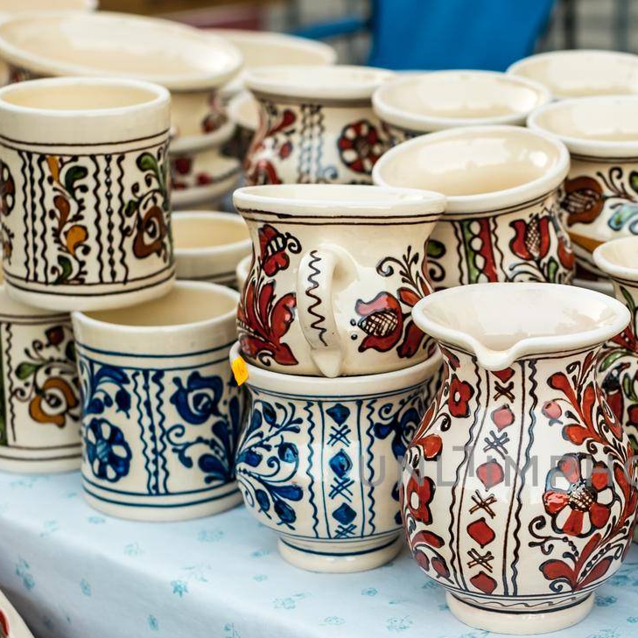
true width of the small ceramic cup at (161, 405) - 0.08 metres.
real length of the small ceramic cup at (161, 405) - 0.12 metres.
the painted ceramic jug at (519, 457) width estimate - 0.10 metres.
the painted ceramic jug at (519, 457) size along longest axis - 0.15 metres.
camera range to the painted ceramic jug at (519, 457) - 0.94 metres.
